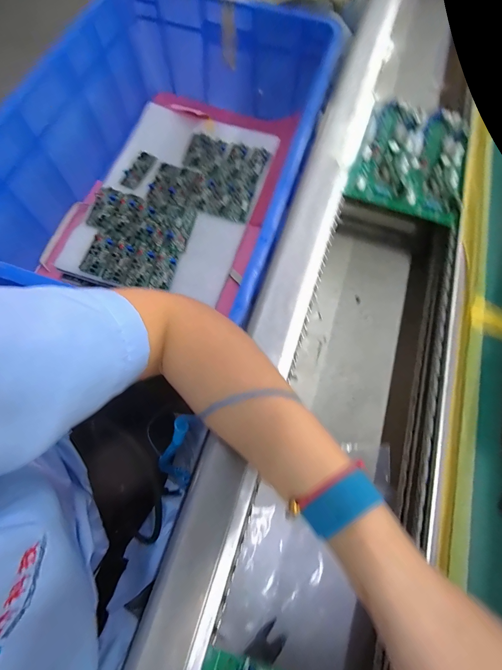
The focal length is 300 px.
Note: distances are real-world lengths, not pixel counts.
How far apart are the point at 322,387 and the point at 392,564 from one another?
0.804 feet

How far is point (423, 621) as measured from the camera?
12.9 cm

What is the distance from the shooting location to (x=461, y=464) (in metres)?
0.241

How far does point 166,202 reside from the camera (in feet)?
1.784

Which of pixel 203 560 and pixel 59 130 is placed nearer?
pixel 203 560

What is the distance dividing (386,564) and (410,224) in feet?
1.495

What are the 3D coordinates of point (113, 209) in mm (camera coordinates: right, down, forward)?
(-243, -222, 535)

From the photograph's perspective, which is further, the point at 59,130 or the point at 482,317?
the point at 59,130

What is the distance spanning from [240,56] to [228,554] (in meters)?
0.837

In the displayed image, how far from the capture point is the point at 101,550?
298 mm

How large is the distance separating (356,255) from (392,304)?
8.6 centimetres

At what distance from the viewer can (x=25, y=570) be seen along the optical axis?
149mm

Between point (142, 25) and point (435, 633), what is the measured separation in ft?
2.947

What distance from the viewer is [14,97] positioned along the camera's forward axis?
0.429 meters

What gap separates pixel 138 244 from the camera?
0.511 m

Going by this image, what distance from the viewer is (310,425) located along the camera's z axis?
0.181 metres

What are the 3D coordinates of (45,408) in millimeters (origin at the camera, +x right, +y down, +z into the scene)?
(-108, 39, 160)

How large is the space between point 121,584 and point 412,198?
0.526 metres

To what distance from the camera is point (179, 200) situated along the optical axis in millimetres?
543

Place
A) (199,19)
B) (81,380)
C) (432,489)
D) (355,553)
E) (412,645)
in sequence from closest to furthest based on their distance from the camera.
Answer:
1. (412,645)
2. (355,553)
3. (81,380)
4. (432,489)
5. (199,19)

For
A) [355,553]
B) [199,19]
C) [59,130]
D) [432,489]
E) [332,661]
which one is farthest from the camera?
[199,19]

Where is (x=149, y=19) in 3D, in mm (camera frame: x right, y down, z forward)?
(-196, -609, 584)

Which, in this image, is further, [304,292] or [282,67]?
[282,67]
